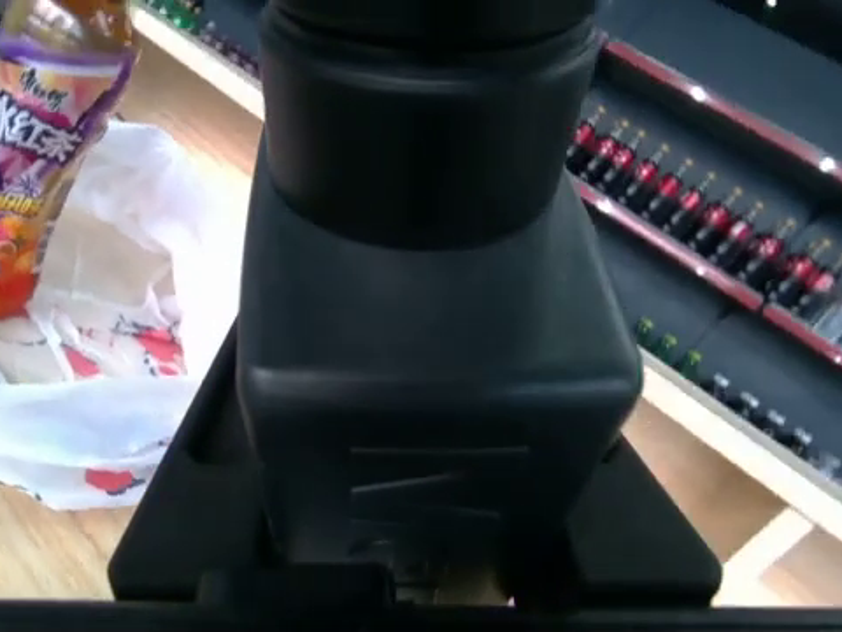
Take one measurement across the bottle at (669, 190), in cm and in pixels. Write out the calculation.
Actual size ≈ 18.7 cm
Endpoints: (650, 222), (690, 158)
Size in the image = sqrt((690 - 650)^2 + (222 - 158)^2) = 75 px
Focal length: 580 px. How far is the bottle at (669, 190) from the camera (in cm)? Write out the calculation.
Depth = focal length * actual size / size in the image = 580 * 18.7 / 75 = 144.6 cm
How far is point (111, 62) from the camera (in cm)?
29.3
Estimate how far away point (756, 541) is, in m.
0.383
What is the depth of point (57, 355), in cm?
34.6
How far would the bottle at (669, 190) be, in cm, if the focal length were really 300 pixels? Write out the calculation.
Depth = focal length * actual size / size in the image = 300 * 18.7 / 75 = 74.8 cm
